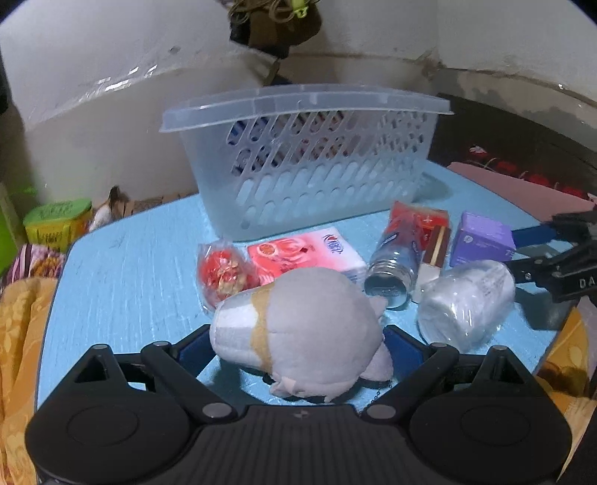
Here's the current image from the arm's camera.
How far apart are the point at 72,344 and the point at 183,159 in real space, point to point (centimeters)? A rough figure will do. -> 86 cm
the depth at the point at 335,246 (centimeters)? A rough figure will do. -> 19 cm
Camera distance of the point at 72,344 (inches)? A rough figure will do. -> 6 in
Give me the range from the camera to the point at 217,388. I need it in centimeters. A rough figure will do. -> 14 cm
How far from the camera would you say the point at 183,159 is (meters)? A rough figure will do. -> 0.87 m
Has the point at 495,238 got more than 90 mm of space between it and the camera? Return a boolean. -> true
